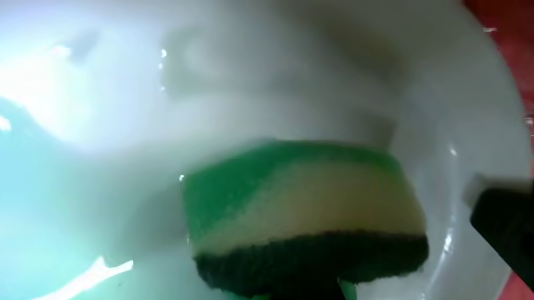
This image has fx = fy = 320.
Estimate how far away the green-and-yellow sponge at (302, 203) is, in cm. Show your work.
Physical size ≈ 3.3 cm
Edges: (293, 141), (314, 280)
Apparent size = √((314 − 293)² + (280 − 141)²) = 141 px
Distance from the camera = focal length × physical size / apparent size = 320 × 3.3 / 141 = 7.5 cm
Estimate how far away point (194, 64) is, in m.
0.058
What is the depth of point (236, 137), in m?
0.069
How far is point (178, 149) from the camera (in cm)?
6.5
